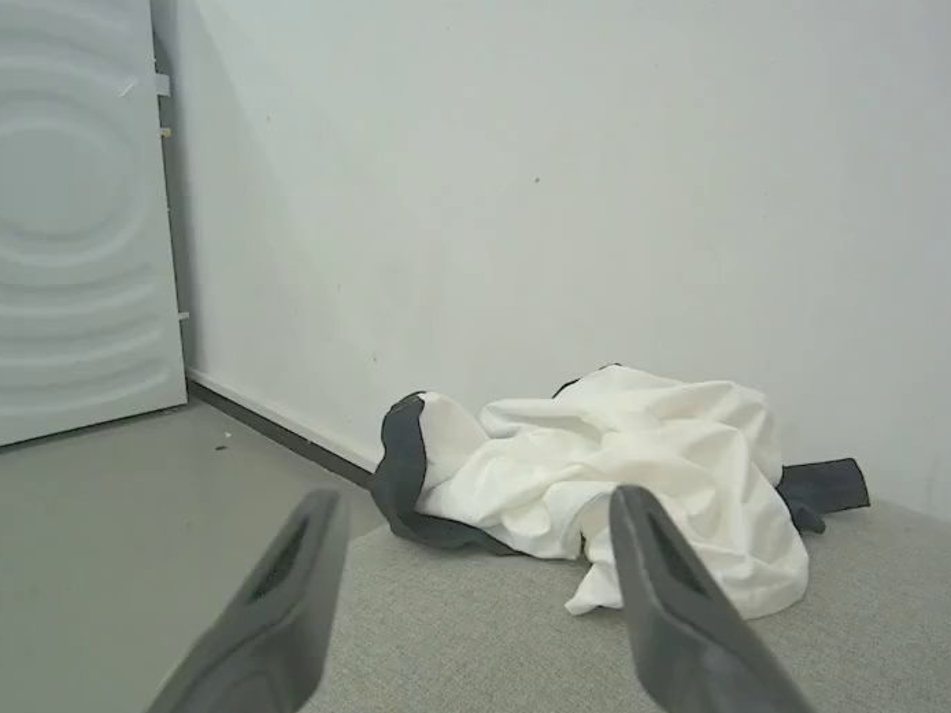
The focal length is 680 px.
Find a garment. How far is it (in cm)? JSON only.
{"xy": [498, 479], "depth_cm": 43.5}
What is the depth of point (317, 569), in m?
0.086
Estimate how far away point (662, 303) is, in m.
0.789
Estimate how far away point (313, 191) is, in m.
1.148
